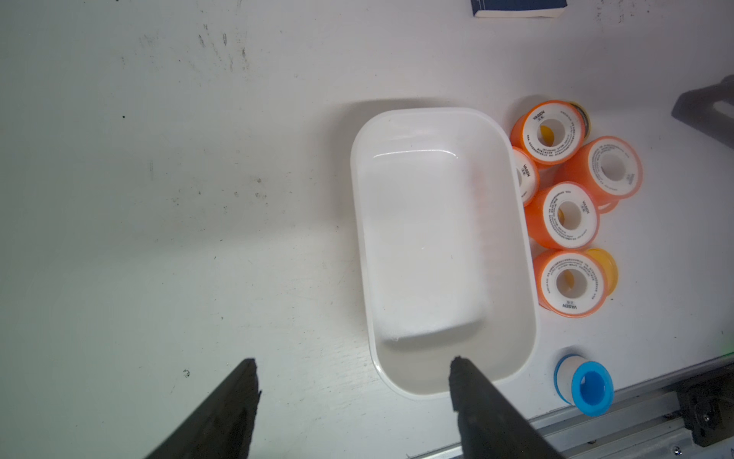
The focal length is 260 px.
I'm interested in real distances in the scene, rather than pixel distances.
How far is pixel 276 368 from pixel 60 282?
0.22 metres

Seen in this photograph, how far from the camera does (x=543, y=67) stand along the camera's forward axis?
34.8 centimetres

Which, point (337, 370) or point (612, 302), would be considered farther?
point (612, 302)

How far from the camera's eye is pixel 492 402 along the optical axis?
2.79 inches

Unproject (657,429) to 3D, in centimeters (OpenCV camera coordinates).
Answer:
(36.6, 23.6, 31.8)

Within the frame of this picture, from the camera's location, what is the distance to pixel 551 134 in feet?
1.05

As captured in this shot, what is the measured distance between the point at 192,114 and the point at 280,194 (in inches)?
4.92

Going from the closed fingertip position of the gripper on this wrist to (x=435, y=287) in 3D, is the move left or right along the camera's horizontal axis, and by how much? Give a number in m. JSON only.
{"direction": "right", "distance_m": 0.081}

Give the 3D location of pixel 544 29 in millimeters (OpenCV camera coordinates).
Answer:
(252, -256, 355)

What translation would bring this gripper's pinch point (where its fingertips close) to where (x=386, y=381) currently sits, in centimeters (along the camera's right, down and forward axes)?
(1.9, 7.1, 12.0)

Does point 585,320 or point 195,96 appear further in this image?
point 585,320

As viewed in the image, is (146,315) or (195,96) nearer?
(146,315)

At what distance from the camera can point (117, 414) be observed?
0.795 feet

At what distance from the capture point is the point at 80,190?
25.8cm

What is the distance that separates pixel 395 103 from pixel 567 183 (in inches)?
8.52

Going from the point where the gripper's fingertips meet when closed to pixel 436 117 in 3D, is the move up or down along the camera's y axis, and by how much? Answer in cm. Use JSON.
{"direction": "up", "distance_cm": 15.5}

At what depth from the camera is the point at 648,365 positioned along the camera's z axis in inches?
12.83

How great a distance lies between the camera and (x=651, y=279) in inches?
13.36

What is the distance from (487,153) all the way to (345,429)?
31.2 centimetres

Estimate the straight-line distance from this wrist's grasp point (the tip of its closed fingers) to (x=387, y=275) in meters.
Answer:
0.19

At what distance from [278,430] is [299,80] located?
35.5 centimetres

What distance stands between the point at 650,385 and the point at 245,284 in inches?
19.95

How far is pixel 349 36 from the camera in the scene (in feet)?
1.03

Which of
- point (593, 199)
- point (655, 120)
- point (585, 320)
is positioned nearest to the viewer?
point (593, 199)

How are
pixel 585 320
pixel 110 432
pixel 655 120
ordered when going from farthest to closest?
pixel 655 120, pixel 585 320, pixel 110 432

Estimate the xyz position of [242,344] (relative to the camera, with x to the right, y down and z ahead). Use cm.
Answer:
(-12.4, 11.3, 26.3)

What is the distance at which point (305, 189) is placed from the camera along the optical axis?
11.31 inches
